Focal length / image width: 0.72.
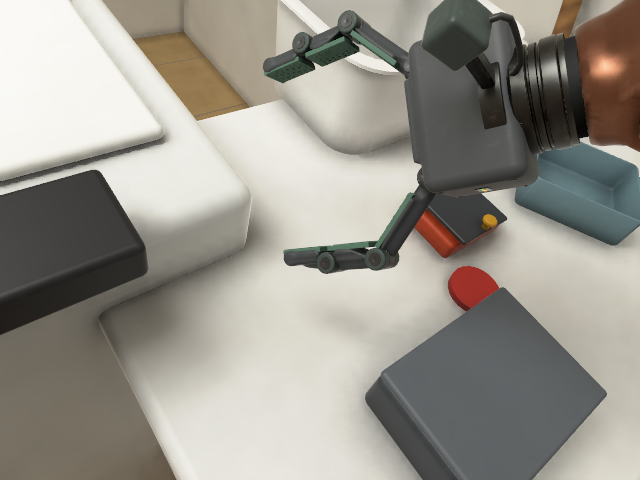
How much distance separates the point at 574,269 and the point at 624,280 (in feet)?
0.215

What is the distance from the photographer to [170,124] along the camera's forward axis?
43.5 cm

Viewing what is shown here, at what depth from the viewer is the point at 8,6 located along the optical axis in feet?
1.534

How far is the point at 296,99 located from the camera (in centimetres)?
60.0

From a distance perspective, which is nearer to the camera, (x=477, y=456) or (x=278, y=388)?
(x=477, y=456)

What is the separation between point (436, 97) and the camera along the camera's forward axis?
0.275m

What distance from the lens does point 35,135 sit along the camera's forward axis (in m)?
0.372

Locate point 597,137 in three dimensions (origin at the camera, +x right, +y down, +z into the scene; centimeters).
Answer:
(14.7, -5.4, 24.6)

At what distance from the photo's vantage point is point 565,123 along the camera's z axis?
0.246 metres

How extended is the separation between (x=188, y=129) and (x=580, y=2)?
745mm

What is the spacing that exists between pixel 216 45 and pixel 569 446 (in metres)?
1.993

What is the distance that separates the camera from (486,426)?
34.3cm

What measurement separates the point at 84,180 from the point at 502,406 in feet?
1.130

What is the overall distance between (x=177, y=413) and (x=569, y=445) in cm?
33.9

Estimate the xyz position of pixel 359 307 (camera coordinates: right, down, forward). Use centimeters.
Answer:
(3.8, 6.6, 45.2)

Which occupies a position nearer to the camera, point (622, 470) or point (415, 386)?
point (415, 386)

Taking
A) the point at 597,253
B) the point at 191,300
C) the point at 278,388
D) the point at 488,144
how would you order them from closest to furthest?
the point at 488,144 < the point at 278,388 < the point at 191,300 < the point at 597,253

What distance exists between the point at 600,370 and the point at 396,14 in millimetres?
559

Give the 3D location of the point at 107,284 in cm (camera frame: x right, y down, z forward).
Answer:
(-13.5, 2.8, 29.5)

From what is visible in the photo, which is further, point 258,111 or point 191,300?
point 258,111

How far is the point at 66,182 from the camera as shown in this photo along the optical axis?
0.308 meters

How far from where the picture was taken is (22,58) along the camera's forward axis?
1.394 ft

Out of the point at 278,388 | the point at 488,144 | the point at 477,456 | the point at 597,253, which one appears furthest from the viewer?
the point at 597,253
